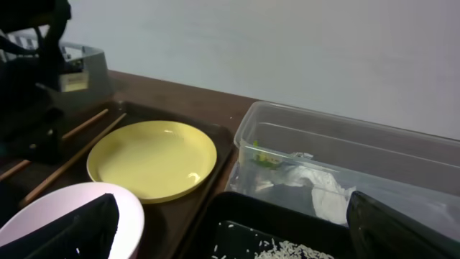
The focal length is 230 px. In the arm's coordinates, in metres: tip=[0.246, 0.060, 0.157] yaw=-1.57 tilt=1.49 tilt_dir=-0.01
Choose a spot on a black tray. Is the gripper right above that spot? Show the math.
Black tray: pixel (259, 221)
Going straight down, the gripper lands: below the picture
Offset right in the picture ≈ 0.047 m
Offset up in the picture ≈ 0.118 m
Picture right, in the arm's axes = (cos(yaw), sin(yaw)) = (cos(-1.57), sin(-1.57)) = (0.001, -1.000)
Picture up, in the arm's axes = (-sin(yaw), cos(yaw)) = (1.000, 0.001)
Move = offset right · picture right + offset up · picture up = 0.047 · (0.001, -1.000) + 0.118 · (1.000, 0.001) = (0.118, -0.047) m
New position = tip + move = (0.246, 0.060) + (0.118, -0.047) = (0.364, 0.013) m
Distance to move = √(0.118² + (-0.047)²) = 0.127 m
Lined up (within 0.02 m)? 0.127 ≥ 0.02, so no
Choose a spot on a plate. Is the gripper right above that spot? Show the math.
Plate: pixel (154, 157)
Going straight down, the gripper lands: below the picture
Offset right in the picture ≈ -0.107 m
Offset up in the picture ≈ 0.232 m
Picture right, in the arm's axes = (cos(yaw), sin(yaw)) = (cos(-1.57), sin(-1.57)) = (0.001, -1.000)
Picture up, in the arm's axes = (-sin(yaw), cos(yaw)) = (1.000, 0.001)
Move = offset right · picture right + offset up · picture up = -0.107 · (0.001, -1.000) + 0.232 · (1.000, 0.001) = (0.232, 0.107) m
New position = tip + move = (0.246, 0.060) + (0.232, 0.107) = (0.478, 0.167) m
Distance to move = √(0.232² + 0.107²) = 0.255 m
Lined up (within 0.02 m)? 0.255 ≥ 0.02, so no
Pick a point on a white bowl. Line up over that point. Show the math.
White bowl: pixel (65, 200)
Going straight down, the gripper lands: below the picture
Offset right in the picture ≈ -0.161 m
Offset up in the picture ≈ 0.106 m
Picture right, in the arm's axes = (cos(yaw), sin(yaw)) = (cos(-1.57), sin(-1.57)) = (0.001, -1.000)
Picture up, in the arm's axes = (-sin(yaw), cos(yaw)) = (1.000, 0.001)
Move = offset right · picture right + offset up · picture up = -0.161 · (0.001, -1.000) + 0.106 · (1.000, 0.001) = (0.106, 0.161) m
New position = tip + move = (0.246, 0.060) + (0.106, 0.161) = (0.352, 0.221) m
Distance to move = √(0.106² + 0.161²) = 0.193 m
Lined up before the move (within 0.02 m)? 0.193 ≥ 0.02, so no
